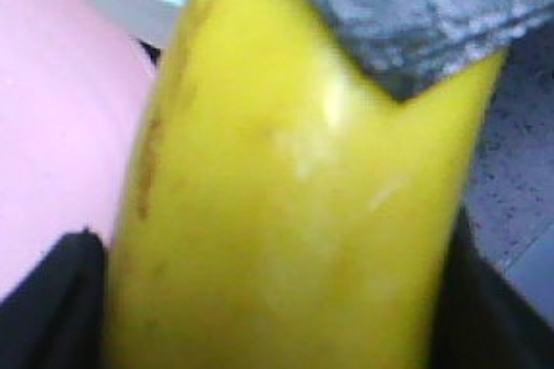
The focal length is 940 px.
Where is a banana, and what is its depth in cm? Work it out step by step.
Location: (288, 213)
Opposite edges: (119, 220), (439, 280)
Apparent size = sqrt((439 - 119)^2 + (280 - 220)^2) = 326 px
Actual size ≈ 3.7 cm
Depth = focal length * actual size / apparent size = 940 * 3.7 / 326 = 10.7 cm
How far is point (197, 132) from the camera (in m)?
0.102
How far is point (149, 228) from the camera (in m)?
0.106
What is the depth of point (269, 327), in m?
0.100
